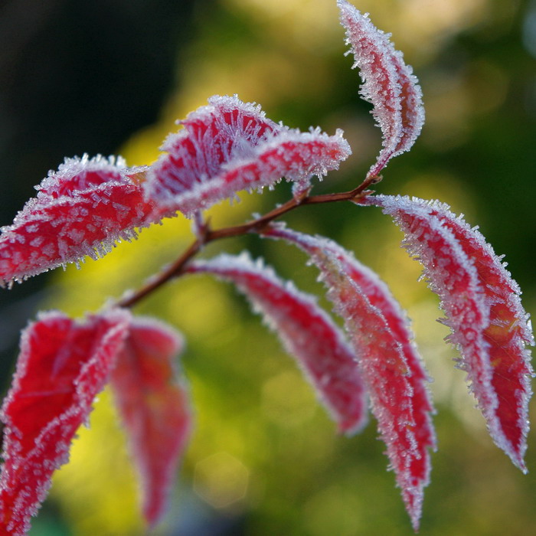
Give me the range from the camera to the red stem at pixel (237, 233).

Roughly 5.2 inches

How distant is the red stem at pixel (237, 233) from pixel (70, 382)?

Roughly 1.3 inches

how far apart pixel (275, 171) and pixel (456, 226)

Roughly 1.0 inches

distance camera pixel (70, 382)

Roughly 5.1 inches

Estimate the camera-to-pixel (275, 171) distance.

Roughly 3.9 inches

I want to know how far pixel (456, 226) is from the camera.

Roughly 4.4 inches

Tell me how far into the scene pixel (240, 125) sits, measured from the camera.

Roughly 4.2 inches

